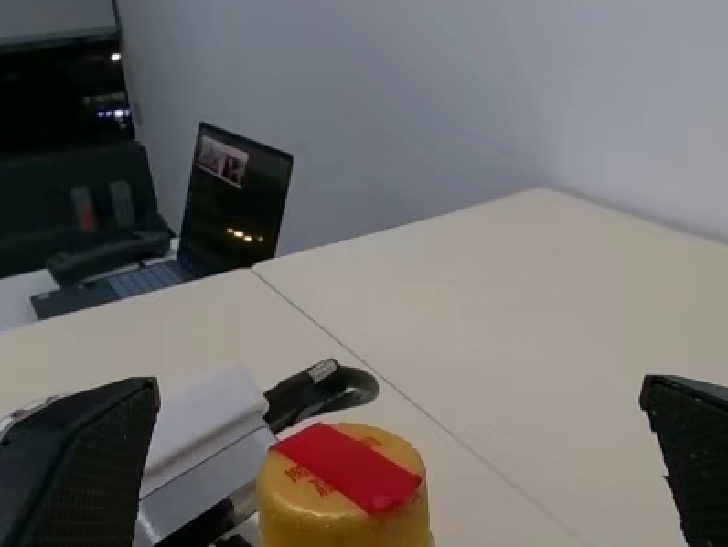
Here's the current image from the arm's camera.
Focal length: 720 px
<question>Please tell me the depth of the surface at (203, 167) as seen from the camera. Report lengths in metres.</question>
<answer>0.927 m.</answer>
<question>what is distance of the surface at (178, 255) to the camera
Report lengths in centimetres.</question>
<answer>97.9 cm.</answer>
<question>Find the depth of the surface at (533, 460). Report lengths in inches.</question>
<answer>15.2 in.</answer>
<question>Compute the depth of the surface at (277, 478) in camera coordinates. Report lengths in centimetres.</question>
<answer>10.8 cm.</answer>
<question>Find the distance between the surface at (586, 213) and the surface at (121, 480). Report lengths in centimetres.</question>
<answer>69.6 cm.</answer>
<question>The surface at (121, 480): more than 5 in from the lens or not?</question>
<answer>No.</answer>
